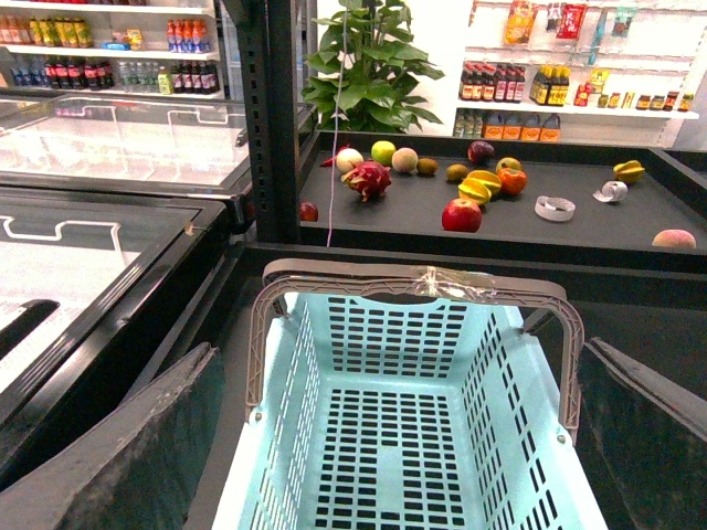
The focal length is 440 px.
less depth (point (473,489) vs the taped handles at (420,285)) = the taped handles at (420,285)
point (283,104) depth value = 779 millimeters
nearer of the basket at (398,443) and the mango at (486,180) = the basket
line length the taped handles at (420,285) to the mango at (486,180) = 1024 millimeters
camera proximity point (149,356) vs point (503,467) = point (503,467)
